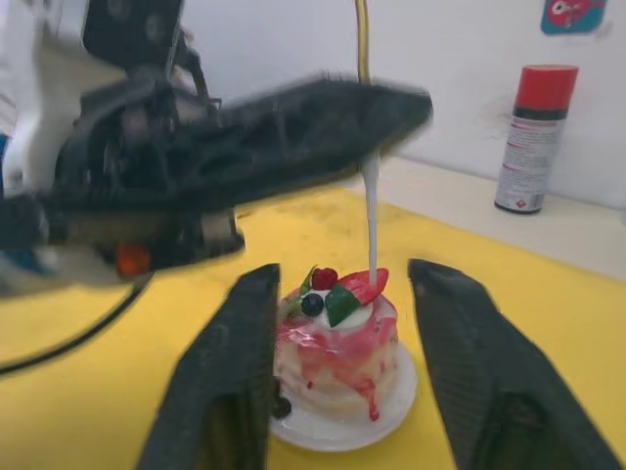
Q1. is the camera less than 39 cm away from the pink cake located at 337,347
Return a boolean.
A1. true

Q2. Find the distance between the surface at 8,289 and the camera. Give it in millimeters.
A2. around 143 mm

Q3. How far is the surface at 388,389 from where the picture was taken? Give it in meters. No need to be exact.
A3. around 0.24 m

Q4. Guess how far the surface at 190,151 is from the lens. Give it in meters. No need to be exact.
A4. around 0.10 m

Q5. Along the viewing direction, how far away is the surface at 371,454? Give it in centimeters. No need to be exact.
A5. around 23 cm

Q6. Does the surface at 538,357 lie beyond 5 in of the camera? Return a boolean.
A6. false

